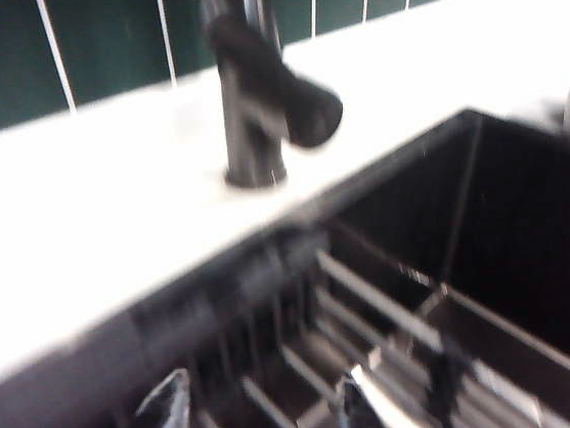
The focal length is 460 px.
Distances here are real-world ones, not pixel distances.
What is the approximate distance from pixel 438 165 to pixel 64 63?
0.30 meters

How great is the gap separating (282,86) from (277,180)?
4.55 inches

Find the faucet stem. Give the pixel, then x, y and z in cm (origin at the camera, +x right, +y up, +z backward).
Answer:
(249, 110), at (-2.3, 6.7, -30.0)

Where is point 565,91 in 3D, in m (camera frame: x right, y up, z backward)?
(0.300, 0.131, -0.482)

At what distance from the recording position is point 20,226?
322 mm

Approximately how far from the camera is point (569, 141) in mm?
390

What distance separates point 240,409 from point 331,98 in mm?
195

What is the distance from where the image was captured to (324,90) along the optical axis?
264mm

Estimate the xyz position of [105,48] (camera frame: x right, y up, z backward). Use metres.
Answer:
(-0.121, 0.112, -0.321)

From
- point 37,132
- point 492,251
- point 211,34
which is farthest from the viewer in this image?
point 492,251

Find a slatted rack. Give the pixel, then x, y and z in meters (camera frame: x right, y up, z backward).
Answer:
[382, 345], at (0.058, -0.078, -0.275)

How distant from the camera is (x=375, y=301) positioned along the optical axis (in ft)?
0.87

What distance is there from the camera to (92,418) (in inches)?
8.60

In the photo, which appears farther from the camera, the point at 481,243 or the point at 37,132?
the point at 481,243

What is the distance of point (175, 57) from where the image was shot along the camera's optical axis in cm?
35.9

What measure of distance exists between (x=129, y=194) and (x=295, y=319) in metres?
0.15

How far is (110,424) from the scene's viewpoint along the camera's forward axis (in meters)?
0.23

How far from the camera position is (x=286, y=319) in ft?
0.98

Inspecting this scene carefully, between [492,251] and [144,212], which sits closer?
[144,212]
